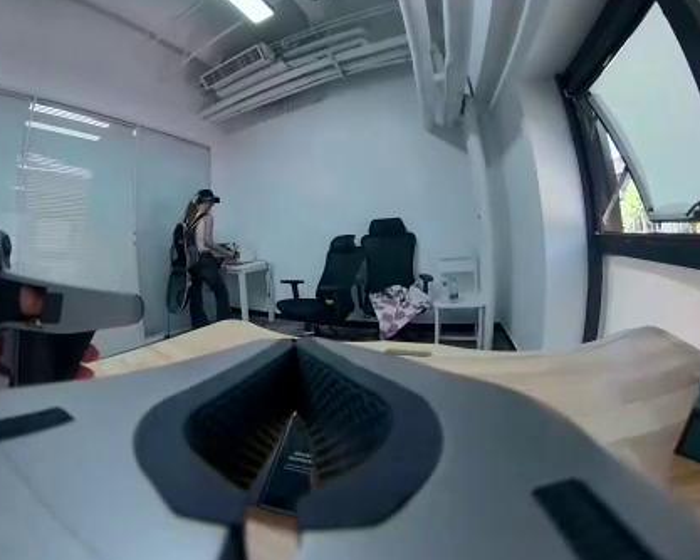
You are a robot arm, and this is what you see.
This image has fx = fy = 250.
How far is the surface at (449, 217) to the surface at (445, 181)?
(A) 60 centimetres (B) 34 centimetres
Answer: B
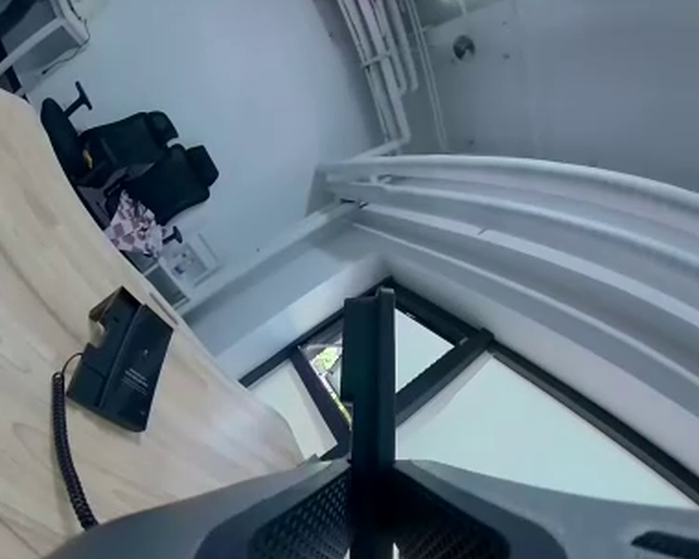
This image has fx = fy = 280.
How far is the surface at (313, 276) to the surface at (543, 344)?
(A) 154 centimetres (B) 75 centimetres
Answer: A
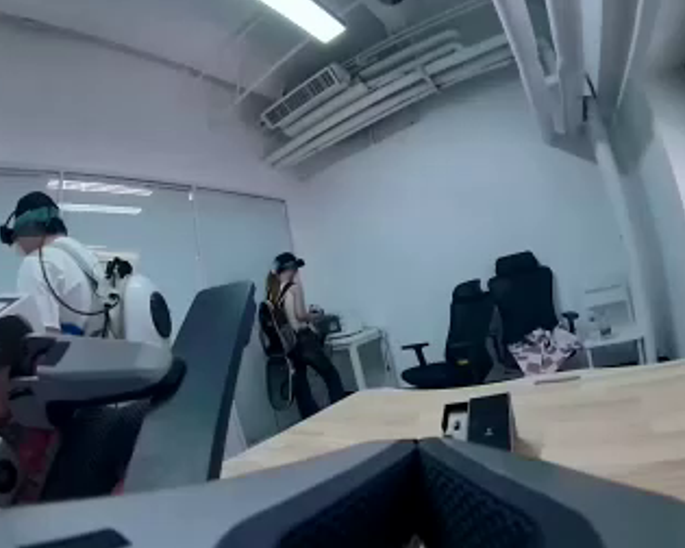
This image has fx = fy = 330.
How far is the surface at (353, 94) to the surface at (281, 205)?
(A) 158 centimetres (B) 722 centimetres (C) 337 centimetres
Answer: A
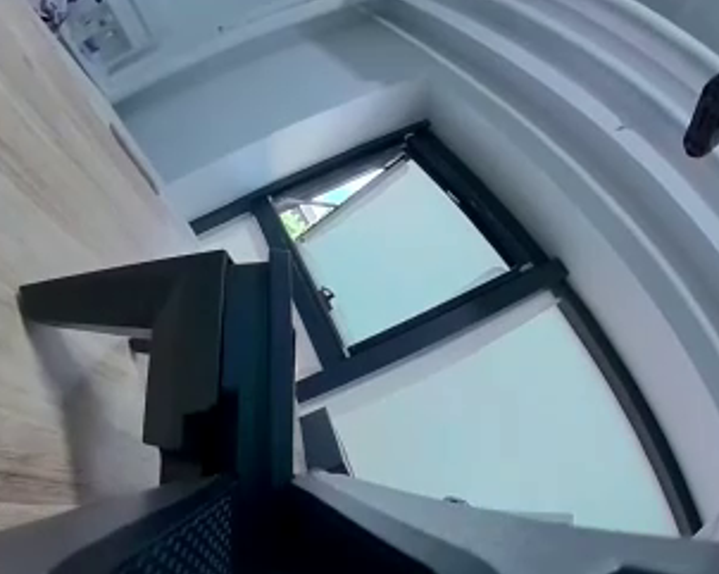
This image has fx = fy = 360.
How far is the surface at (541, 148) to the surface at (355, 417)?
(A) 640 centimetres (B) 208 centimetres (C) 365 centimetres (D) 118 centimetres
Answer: D
